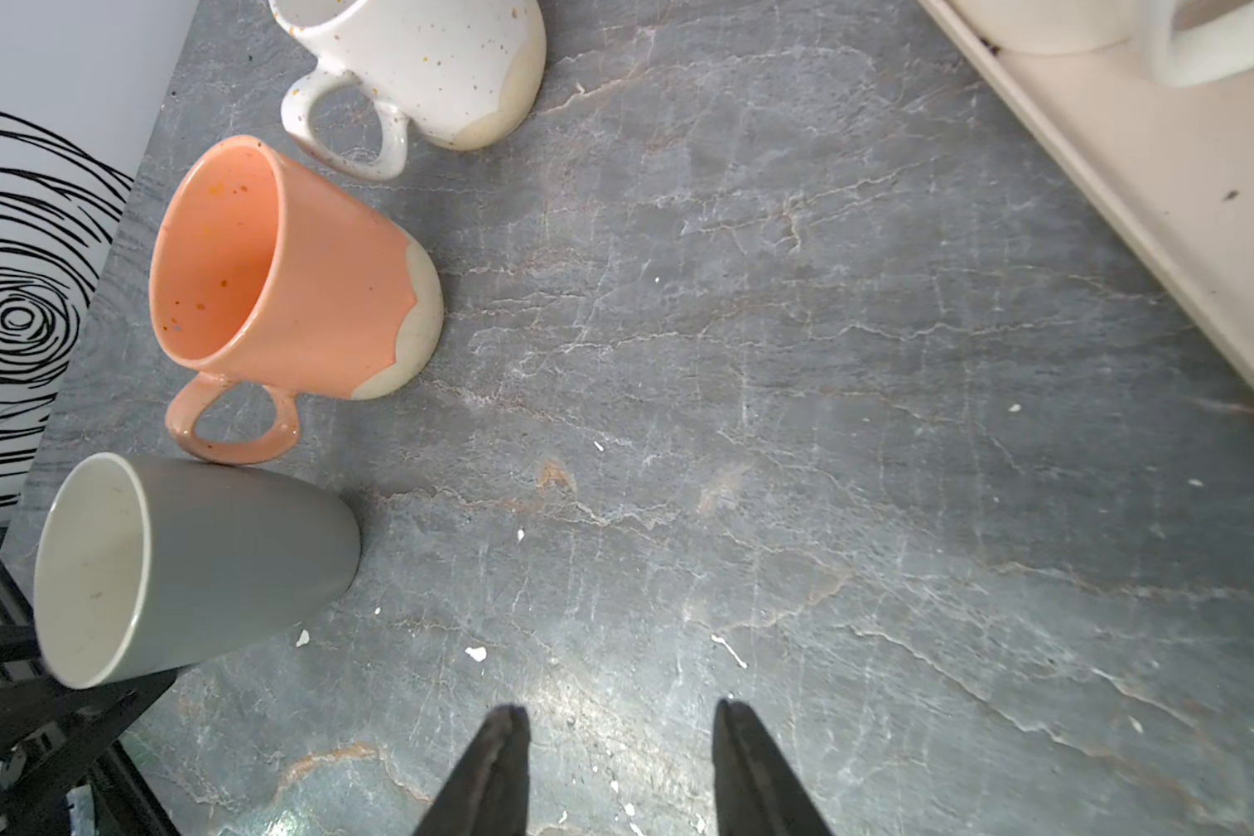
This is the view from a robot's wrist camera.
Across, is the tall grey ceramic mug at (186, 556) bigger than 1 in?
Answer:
Yes.
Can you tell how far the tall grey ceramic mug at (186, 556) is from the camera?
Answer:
Estimated at 7.9 in.
